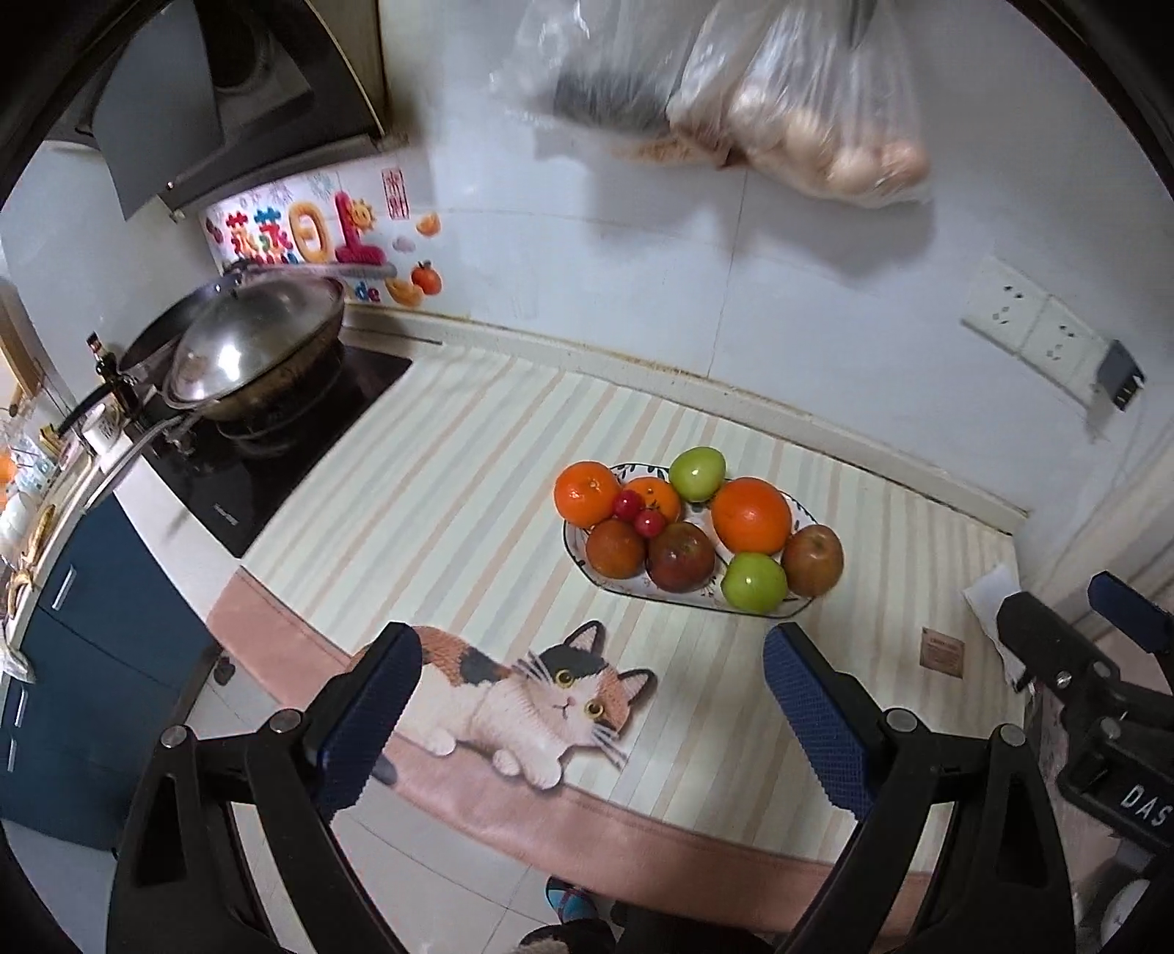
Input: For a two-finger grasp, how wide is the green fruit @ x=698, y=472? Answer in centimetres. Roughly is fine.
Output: I'd put it at 6 cm.
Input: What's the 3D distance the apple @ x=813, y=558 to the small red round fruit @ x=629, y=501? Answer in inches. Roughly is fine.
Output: Somewhere around 7 in.
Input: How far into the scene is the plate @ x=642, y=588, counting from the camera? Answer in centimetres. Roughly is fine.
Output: About 42 cm.
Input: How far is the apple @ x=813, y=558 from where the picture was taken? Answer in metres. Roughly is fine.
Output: Somewhere near 0.37 m.
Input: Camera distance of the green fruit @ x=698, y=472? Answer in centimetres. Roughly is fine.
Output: About 44 cm from the camera.
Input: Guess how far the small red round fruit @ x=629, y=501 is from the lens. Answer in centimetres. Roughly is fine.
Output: 41 cm from the camera.
